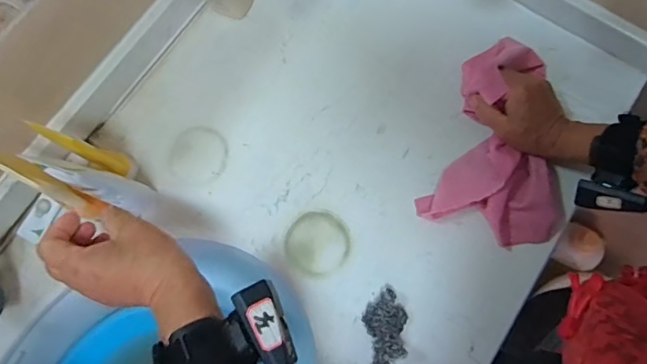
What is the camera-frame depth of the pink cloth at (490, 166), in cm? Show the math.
Edges: (504, 37), (506, 248)
Physical span parallel to the image plane ≈ 24.4 cm
Span in the image = √((506 − 504)² + (248 − 37)²) = 211 px
Focal length ≈ 500 px
Distance = focal length × physical span / span in the image = 500 × 24.4 / 211 = 57.8 cm
